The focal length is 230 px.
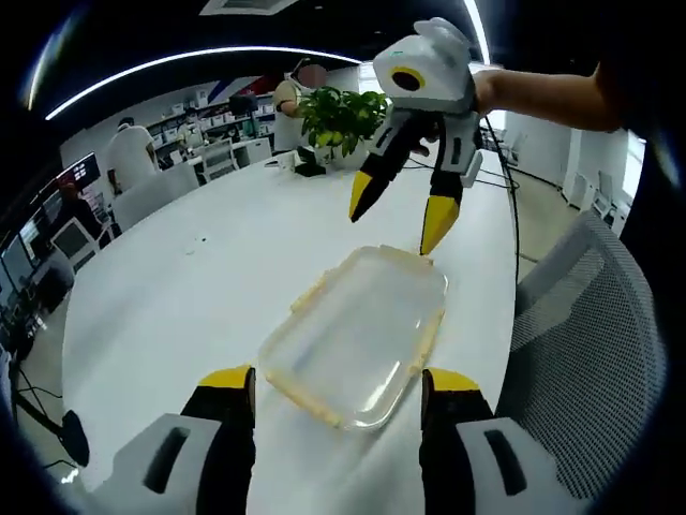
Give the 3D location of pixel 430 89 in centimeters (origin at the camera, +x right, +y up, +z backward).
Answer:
(6.8, 13.4, -12.4)

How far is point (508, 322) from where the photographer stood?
0.748 ft

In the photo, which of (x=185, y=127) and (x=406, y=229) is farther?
(x=185, y=127)

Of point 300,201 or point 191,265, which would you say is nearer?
point 191,265

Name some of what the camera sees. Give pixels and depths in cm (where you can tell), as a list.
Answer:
- clear plastic container (359,327)
- grey mesh chair (584,343)
- potted plant (341,116): 62.2 cm
- white table (193,290): 31.7 cm

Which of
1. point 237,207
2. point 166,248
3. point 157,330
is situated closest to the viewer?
point 157,330

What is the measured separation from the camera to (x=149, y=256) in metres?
0.42

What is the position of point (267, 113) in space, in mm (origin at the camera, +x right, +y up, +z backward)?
(-1753, 3656, -4362)

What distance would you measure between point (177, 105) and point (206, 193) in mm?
5141

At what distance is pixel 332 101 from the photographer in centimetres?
60.6

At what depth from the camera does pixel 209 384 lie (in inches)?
3.15

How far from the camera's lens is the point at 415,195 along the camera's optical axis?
54.2cm

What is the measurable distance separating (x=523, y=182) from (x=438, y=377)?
5275 millimetres

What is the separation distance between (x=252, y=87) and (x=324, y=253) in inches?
236.45

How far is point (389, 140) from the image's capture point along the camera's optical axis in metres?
0.19

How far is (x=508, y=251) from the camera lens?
1.119ft

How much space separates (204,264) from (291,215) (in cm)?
21.9

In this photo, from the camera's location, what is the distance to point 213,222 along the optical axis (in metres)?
0.52
